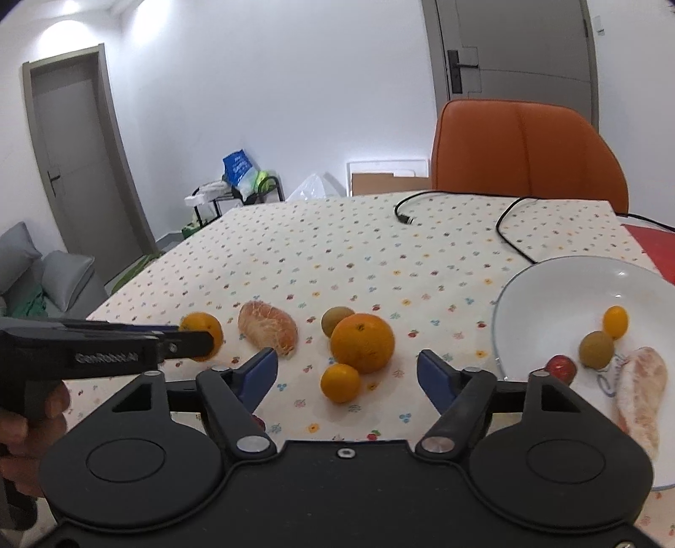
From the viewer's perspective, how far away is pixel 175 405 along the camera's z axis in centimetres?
7.7

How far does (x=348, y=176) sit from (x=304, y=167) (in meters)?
0.293

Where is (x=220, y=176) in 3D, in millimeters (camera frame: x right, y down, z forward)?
(-910, -735, 2061)

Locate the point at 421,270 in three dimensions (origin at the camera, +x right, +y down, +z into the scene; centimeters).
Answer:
(7.5, -0.8, 30.7)

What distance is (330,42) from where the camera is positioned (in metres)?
1.353

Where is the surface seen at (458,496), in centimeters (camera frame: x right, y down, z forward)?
(1.9, 3.7, 4.2)

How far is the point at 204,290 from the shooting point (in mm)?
343

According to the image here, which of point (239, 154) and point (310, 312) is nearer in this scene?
point (310, 312)

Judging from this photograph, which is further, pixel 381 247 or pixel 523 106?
pixel 523 106

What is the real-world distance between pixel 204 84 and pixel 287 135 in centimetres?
75.5

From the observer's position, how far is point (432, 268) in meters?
0.307

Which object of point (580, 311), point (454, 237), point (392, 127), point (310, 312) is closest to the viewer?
point (580, 311)

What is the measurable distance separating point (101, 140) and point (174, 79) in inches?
34.64

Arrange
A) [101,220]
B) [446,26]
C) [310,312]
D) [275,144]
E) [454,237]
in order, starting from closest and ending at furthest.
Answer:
[310,312] < [454,237] < [446,26] < [275,144] < [101,220]

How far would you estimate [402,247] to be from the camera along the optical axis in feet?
1.156

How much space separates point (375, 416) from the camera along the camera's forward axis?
0.180m

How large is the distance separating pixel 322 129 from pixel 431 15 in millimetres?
905

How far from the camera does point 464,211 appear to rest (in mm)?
415

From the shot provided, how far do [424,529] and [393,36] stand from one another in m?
1.775

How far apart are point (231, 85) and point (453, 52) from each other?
4.429 feet

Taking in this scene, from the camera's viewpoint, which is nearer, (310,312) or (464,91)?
(310,312)

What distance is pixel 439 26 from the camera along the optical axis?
113.1 centimetres

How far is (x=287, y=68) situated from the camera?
58.98 inches
